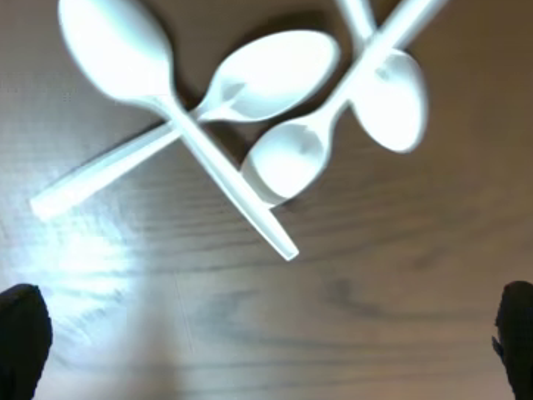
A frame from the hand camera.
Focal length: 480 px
[request] Is the white spoon at pixel (x=289, y=156) positioned less than 100 millimetres from the arm's fingertips? (yes/no)
[reply] no
